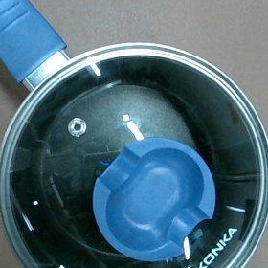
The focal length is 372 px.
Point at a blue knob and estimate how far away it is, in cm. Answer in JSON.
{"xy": [152, 199], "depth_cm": 18.5}
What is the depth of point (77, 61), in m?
0.222
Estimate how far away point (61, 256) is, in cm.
26.2
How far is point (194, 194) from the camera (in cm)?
18.5
